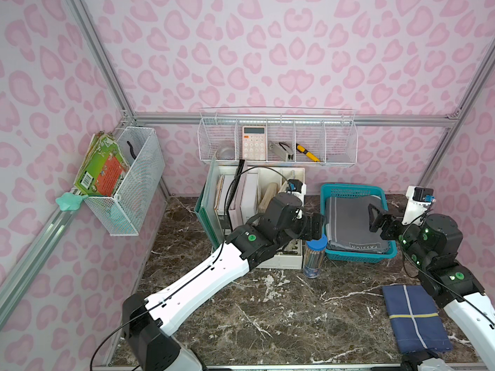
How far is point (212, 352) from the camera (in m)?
0.806
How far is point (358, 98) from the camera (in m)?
0.937
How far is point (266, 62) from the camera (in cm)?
84.9
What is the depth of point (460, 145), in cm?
99.5
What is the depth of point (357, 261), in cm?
98.8
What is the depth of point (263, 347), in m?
0.812
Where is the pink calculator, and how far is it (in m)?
(253, 137), 0.964 m
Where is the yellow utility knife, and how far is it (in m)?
(308, 153), 0.998 m
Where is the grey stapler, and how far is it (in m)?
(280, 148), 1.011 m
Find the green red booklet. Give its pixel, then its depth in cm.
(104, 163), 74.6 cm
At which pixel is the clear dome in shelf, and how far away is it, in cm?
(228, 153), 99.9 cm
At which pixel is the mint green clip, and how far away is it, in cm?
(66, 202), 63.3 cm
